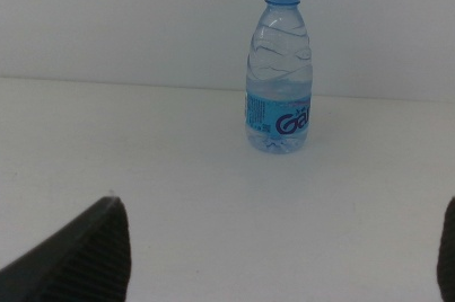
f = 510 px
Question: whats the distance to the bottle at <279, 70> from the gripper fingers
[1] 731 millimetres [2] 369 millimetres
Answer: [2]

